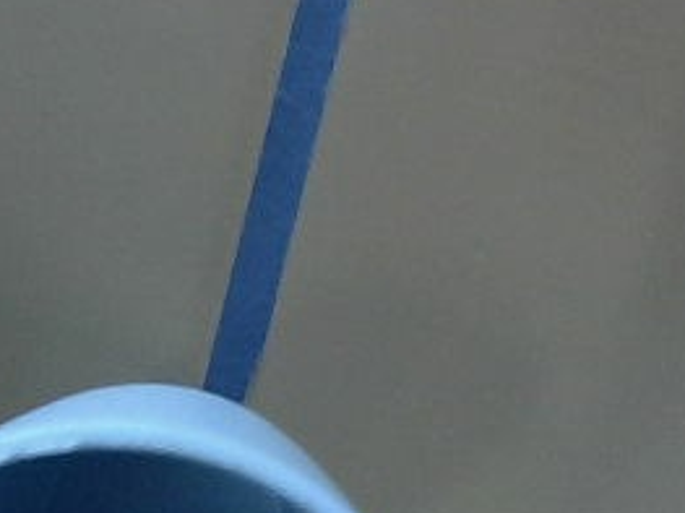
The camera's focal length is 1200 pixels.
At what distance from the camera does the spot at [405, 300] appear?
=> Roughly 0.249 m from the viewpoint.
Need depth of the spot at [97, 167] from the camera.
=> Its depth is about 0.238 m.
In this image, is the spot at [97, 118] over 0.2 m away from the camera?
=> yep
Need depth of the spot at [27, 222] from the camera.
=> Somewhere near 0.236 m.
I'd like the distance from the camera to the spot at [207, 329].
=> Around 0.243 m.
What's the distance from my viewpoint to the spot at [556, 470]?
=> It's about 0.255 m away.
